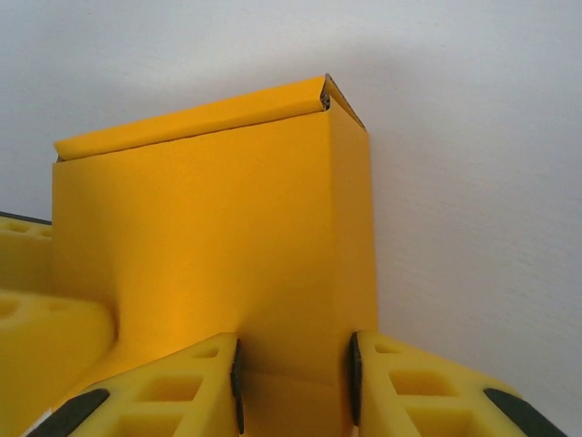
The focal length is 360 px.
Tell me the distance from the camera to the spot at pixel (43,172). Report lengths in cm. 19.1 centimeters.
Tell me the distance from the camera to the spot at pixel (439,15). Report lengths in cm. 11.2 centimeters.
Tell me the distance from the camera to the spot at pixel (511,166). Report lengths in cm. 10.2 centimeters.
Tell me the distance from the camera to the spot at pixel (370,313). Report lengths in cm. 10.4 centimeters.
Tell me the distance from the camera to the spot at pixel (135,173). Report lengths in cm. 10.3 centimeters.
